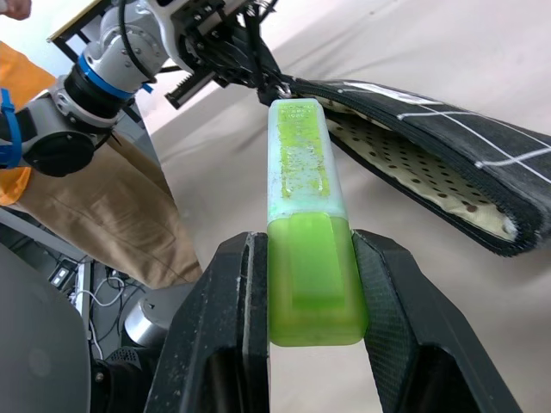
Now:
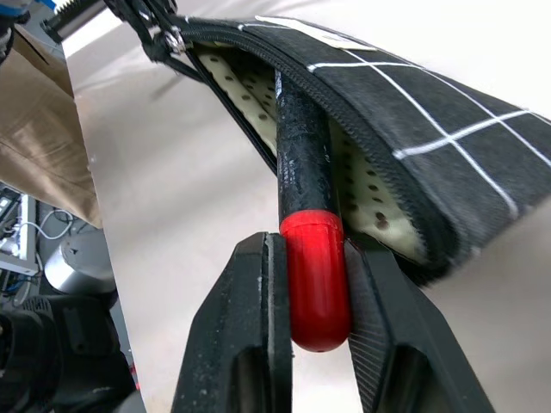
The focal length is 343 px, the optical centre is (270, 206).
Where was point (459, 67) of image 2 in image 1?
[520, 110]
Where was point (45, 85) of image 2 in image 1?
[118, 161]
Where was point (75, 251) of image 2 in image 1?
[153, 306]
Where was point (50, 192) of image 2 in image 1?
[115, 256]
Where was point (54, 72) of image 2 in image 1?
[125, 151]
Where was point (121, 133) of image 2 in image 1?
[211, 191]
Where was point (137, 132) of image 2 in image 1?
[226, 189]
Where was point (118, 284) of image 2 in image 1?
hidden
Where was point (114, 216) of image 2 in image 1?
hidden
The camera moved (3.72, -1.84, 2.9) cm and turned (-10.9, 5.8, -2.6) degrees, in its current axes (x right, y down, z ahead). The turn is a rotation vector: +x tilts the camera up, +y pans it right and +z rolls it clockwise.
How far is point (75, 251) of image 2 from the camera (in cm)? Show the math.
Same point in image 1: (153, 306)
Lens distortion: small
Corrected for the turn = (153, 306) rotated by (10.9, -5.8, 2.6) degrees = (115, 235)
Disparity in x = 115 − 75 = 40 px
Pixels from centre = 115 − 270 = -155 px
Depth = (focal length × move right − pixels from centre × move ahead) / disparity = (343 × 3.72 − (-155) × 2.9) / 40 = (1275.96 − (-449.5)) / 40 = 1725.46 / 40 = 43.1 cm
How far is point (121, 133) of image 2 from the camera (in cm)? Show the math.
Same point in image 1: (211, 191)
Lens distortion: small
Corrected for the turn = (211, 191) rotated by (10.9, -5.8, 2.6) degrees = (175, 119)
Disparity in x = 175 − 121 = 54 px
Pixels from centre = 175 − 270 = -95 px
Depth = (focal length × move right − pixels from centre × move ahead) / disparity = (343 × 3.72 − (-95) × 2.9) / 54 = (1275.96 − (-275.5)) / 54 = 1551.46 / 54 = 28.7 cm
